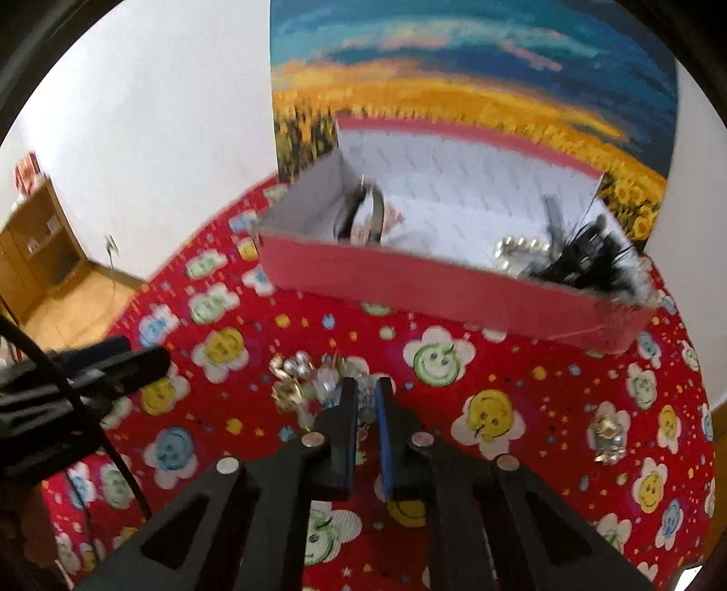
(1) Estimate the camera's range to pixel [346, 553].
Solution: 8.7 centimetres
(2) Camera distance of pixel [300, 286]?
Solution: 18.4 centimetres
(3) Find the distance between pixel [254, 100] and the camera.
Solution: 30.2 centimetres
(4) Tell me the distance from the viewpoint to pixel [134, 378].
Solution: 9.6 centimetres
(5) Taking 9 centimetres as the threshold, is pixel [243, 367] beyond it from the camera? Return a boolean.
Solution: true
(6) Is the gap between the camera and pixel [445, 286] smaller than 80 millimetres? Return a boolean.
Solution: false
